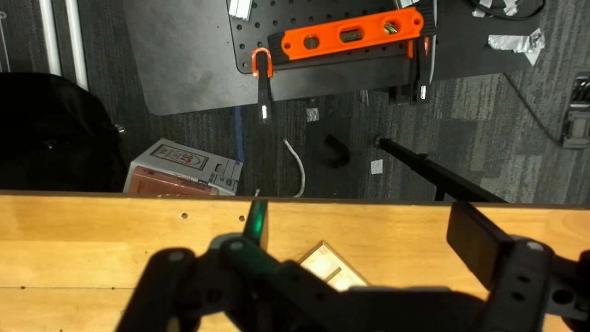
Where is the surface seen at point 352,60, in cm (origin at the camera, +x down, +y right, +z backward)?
(-15.3, 7.9, -48.3)

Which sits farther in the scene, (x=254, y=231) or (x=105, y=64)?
(x=105, y=64)

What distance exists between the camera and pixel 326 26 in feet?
1.507

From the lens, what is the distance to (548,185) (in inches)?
57.63

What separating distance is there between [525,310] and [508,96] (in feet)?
5.010

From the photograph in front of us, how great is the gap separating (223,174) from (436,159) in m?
0.873

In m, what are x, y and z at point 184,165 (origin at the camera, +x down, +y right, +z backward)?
(-0.009, -0.401, -1.209)

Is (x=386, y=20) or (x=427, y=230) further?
(x=427, y=230)

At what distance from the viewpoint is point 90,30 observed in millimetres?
1226

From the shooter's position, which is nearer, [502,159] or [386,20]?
[386,20]

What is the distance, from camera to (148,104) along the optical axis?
0.502m

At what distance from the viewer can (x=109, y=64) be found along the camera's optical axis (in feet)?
4.147

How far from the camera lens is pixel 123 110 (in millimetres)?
1318

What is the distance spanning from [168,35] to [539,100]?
4.767 ft

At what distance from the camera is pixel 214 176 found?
120.8 cm

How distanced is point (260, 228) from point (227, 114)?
1.254 metres

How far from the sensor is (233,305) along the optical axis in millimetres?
115
